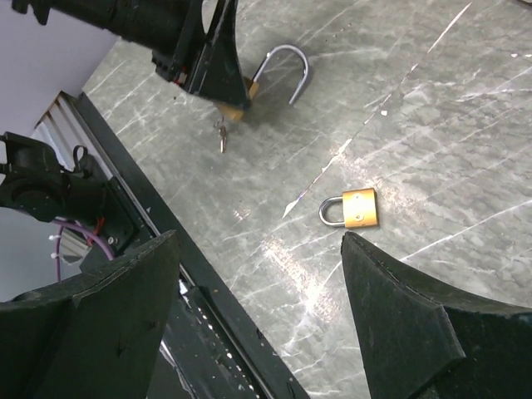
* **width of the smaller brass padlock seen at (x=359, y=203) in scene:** 3.5 cm
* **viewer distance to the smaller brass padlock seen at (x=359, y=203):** 31.5 cm
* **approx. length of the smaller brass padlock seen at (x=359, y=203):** 5.8 cm
